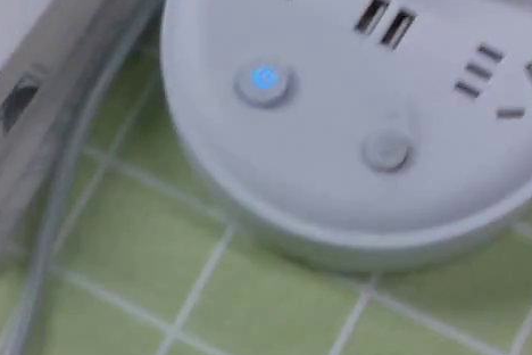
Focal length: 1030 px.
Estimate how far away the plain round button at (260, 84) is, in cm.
29.4
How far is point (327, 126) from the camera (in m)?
0.300
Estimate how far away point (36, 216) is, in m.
0.332
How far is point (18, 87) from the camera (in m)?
0.310
